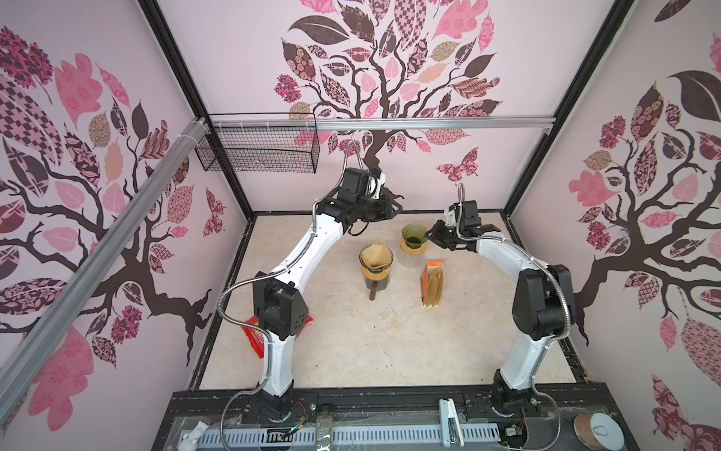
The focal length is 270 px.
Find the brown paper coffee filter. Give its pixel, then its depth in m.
(375, 254), 0.905 m
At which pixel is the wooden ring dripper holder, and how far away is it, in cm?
(376, 277), 90.4 cm
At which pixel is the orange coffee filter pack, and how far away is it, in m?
(432, 278), 0.917 m
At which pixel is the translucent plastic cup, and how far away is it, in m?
(407, 261), 1.036 m
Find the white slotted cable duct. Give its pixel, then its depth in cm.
(465, 433), 72.1 cm
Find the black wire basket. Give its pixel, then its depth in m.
(278, 149), 0.814 m
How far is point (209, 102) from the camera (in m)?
0.89
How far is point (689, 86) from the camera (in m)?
0.57
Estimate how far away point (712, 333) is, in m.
0.54
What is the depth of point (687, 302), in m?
0.58
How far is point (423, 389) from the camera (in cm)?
79.2
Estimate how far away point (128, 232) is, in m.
0.60
